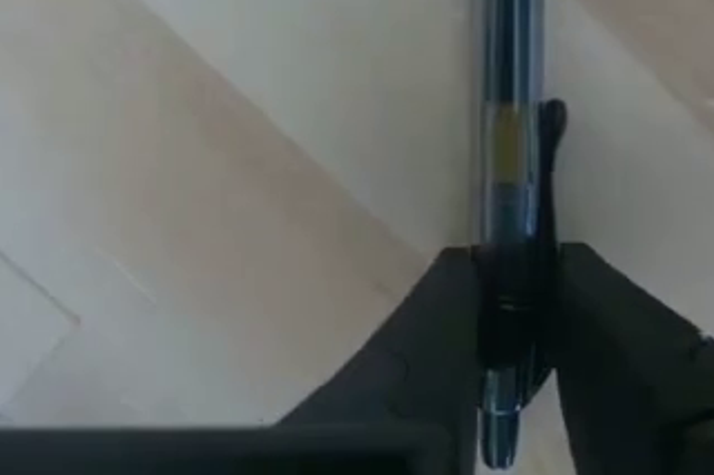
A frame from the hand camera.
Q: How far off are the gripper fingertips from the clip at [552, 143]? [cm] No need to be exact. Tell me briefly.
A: My estimate: 2 cm.
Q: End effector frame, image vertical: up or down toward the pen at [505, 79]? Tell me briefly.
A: Up, in its own frame.
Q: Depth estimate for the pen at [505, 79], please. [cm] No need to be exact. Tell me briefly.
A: I'd estimate 10 cm.
